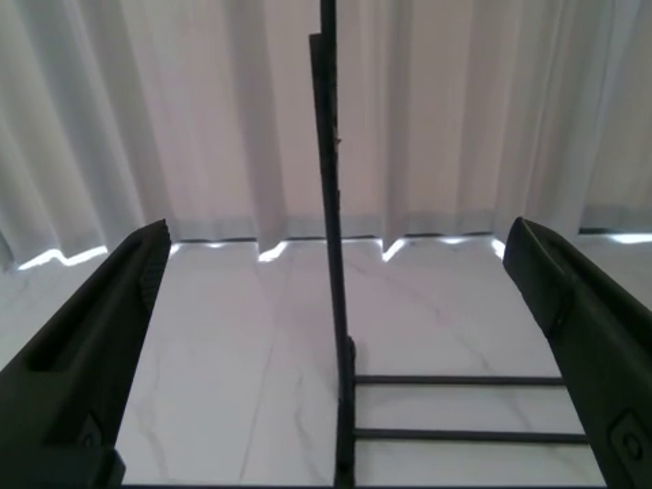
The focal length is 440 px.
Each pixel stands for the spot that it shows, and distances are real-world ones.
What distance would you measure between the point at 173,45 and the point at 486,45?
0.90 metres

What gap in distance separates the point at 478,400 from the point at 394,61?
2.967 feet

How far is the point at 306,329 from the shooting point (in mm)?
1222

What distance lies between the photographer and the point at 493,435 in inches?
35.57

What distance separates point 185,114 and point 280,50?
36.6 cm

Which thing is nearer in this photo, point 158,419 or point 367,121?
point 158,419

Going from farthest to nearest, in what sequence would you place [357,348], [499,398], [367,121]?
[367,121]
[357,348]
[499,398]

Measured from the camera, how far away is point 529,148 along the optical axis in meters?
1.34

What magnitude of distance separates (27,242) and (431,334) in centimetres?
143.7

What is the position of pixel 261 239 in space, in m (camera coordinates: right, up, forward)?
(-0.219, 0.016, 1.502)

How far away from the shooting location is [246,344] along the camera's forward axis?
3.887 feet

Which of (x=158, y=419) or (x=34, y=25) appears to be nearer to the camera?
(x=158, y=419)

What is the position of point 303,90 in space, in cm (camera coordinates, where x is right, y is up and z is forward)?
(-6.7, 46.0, 131.7)

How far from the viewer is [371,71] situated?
1268mm

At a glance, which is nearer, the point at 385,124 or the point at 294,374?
the point at 294,374

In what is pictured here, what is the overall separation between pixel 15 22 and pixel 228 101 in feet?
2.12

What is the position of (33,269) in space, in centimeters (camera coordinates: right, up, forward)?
(-105.6, -9.1, 153.7)

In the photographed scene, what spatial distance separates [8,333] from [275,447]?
933 millimetres

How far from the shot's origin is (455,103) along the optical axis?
132.5cm

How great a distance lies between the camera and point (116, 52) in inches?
50.78

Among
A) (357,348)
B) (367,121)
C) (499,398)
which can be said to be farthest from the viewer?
(367,121)

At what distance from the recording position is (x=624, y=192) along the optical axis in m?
1.45

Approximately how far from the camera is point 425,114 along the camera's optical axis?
135.3 cm
